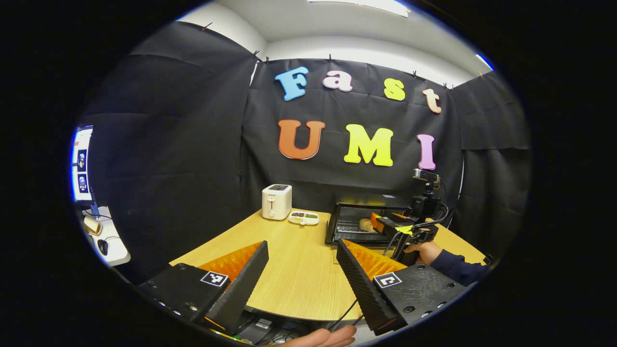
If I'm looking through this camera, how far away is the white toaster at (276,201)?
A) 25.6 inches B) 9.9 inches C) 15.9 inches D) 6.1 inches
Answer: A
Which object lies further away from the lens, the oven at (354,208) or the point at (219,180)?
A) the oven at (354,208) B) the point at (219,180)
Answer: B
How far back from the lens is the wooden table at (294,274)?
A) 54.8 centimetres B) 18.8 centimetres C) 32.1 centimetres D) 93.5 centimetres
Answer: C
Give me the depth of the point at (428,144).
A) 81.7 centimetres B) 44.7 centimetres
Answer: A
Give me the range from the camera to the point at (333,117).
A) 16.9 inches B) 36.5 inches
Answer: B
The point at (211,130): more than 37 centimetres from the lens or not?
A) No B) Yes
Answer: B
